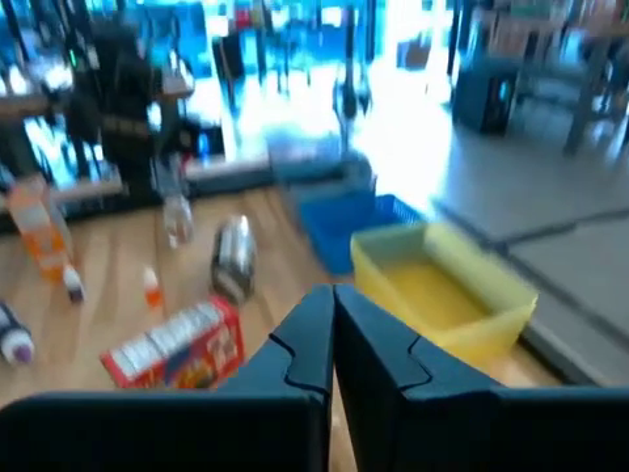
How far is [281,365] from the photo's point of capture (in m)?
0.065

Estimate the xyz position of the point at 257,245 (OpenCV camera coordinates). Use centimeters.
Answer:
(-8.6, 1.5, 63.5)

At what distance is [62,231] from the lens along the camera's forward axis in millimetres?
571

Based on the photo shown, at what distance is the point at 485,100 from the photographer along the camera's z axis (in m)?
3.299

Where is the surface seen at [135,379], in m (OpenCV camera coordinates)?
(-0.145, 0.116, 0.340)

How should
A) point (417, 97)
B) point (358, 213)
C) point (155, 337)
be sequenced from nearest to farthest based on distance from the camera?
point (155, 337), point (358, 213), point (417, 97)

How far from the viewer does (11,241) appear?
2.154 ft

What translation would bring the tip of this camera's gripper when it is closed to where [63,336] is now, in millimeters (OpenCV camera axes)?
(-295, 97, 368)

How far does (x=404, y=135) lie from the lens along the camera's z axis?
3.494 metres

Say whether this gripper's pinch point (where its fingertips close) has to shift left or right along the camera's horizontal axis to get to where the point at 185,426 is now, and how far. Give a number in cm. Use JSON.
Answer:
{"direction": "left", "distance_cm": 1.7}

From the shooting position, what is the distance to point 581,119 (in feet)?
9.938

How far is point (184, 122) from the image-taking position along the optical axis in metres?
0.565

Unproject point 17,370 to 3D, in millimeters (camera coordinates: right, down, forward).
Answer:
(-313, 142, 435)

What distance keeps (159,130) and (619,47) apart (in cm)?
358.7

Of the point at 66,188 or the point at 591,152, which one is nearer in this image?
the point at 66,188

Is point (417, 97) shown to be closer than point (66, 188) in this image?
No

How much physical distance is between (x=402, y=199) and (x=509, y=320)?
0.277 meters

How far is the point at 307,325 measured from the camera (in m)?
0.080

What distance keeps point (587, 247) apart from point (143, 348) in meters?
2.247

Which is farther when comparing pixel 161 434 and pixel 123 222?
pixel 123 222

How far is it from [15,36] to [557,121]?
3.538m

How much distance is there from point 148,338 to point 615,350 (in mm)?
1680

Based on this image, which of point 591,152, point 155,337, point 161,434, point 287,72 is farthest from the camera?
point 287,72

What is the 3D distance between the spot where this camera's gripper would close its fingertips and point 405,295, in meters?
0.440

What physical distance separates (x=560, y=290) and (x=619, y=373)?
43.6 centimetres

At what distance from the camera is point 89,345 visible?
46.5 cm

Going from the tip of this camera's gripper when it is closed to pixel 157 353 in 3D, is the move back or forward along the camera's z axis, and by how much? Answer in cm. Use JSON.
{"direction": "forward", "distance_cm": 24.8}
